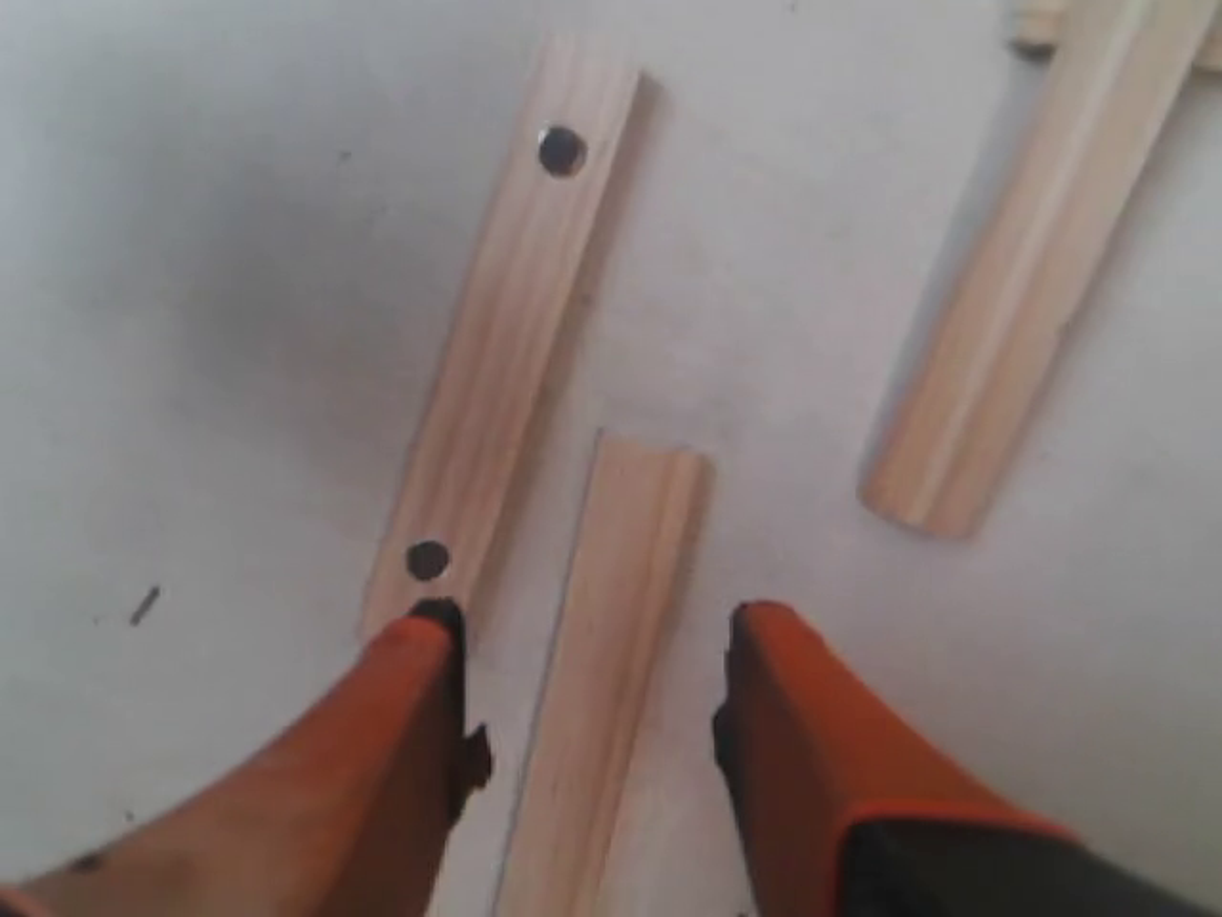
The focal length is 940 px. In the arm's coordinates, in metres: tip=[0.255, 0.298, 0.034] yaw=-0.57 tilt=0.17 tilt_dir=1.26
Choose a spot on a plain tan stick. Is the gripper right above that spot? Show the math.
Plain tan stick: at (615, 633)
Spot straight below the gripper: (612, 548)
Error right in the image ≈ 0.000 m
Error up in the image ≈ -0.015 m
Image right, in the arm's axes = (cos(yaw), sin(yaw)) = (cos(-0.57), sin(-0.57)) = (0.842, -0.540)
Image up, in the arm's axes = (-sin(yaw), cos(yaw)) = (0.540, 0.842)
Move = error right · image right + error up · image up = 0.000 · (0.842, -0.540) + (-0.015) · (0.540, 0.842) = (-0.008, -0.013) m
Target = tip + move = (0.255, 0.298) + (-0.008, -0.013) = (0.247, 0.285) m
Distance to move = √((-0.008)² + (-0.013)²) = 0.015 m
Lined up (within 0.02 m)? 0.015 < 0.02, so yes
